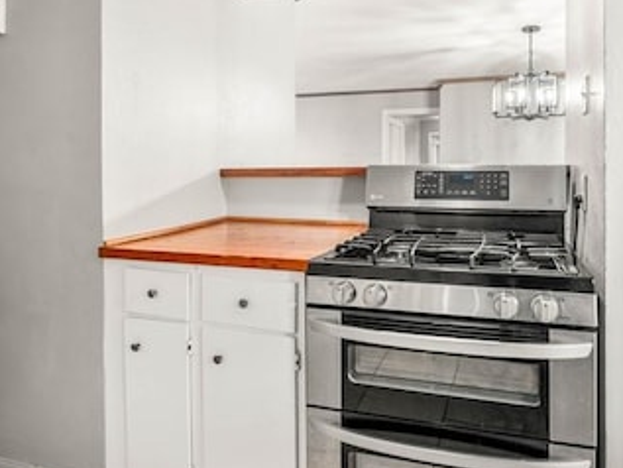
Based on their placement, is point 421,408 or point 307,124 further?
point 307,124

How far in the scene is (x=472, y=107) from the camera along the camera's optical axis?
211 inches

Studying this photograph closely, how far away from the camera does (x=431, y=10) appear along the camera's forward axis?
328 cm

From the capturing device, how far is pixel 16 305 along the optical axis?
208cm

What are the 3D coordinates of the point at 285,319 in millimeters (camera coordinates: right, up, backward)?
(-59, -249, -1581)

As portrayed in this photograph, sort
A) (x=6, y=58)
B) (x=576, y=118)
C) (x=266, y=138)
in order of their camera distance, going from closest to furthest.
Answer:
(x=576, y=118)
(x=6, y=58)
(x=266, y=138)

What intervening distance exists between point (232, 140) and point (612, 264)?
1.93 m

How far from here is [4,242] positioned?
2078mm

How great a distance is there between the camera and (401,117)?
250 inches

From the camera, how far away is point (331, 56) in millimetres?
4601

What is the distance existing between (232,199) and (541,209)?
4.83 ft

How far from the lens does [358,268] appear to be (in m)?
1.39

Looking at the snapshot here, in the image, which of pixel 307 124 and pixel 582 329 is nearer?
pixel 582 329

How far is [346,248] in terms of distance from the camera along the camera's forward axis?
1.58m

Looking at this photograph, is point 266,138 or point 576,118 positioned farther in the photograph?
point 266,138

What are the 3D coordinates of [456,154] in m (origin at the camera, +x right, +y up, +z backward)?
(1.71, 0.93, -5.54)

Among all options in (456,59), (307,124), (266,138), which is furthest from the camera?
(307,124)

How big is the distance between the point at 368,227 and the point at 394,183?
0.82 feet

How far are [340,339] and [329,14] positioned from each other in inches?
109

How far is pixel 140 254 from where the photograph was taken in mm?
1795

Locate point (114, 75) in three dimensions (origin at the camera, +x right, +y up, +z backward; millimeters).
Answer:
(-673, 571, -1872)

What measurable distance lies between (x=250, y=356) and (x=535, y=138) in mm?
4622

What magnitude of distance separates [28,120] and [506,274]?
5.74ft
